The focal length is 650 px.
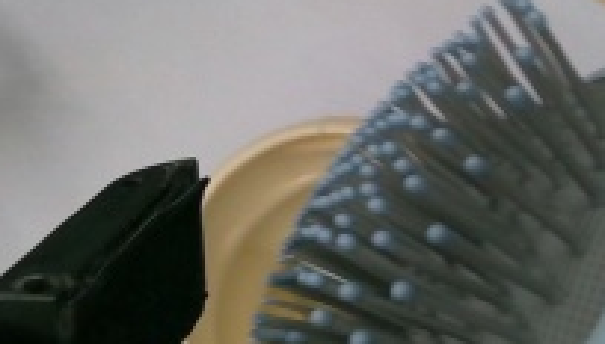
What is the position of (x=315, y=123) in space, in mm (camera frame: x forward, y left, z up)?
(200, -5, 15)

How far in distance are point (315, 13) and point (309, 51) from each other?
0.028m

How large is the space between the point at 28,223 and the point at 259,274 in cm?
20.1

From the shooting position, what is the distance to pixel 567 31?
300 millimetres

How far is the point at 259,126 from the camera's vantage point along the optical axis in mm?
341

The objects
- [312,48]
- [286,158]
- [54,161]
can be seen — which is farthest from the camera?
[54,161]

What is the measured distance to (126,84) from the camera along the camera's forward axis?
15.51 inches

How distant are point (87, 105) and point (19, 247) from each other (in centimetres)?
8.9

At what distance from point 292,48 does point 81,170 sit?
0.133 meters

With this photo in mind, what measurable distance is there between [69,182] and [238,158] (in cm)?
19.6

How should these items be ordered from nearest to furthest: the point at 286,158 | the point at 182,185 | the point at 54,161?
the point at 182,185 → the point at 286,158 → the point at 54,161

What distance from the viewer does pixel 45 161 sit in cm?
38.5

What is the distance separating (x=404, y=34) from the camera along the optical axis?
33.6 cm

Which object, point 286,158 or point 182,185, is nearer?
point 182,185

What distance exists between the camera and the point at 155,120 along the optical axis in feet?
1.217

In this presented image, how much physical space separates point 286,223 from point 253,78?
0.159m

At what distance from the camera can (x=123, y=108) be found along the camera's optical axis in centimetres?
38.5

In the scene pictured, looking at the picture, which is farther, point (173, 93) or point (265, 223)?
point (173, 93)

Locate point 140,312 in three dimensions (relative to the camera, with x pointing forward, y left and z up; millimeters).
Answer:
(81, 19, -17)

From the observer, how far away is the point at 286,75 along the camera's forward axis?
352 millimetres

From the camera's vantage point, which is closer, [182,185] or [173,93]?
[182,185]

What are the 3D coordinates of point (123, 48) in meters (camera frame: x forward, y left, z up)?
(0.411, 0.109, 0.076)

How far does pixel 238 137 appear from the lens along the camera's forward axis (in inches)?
13.47
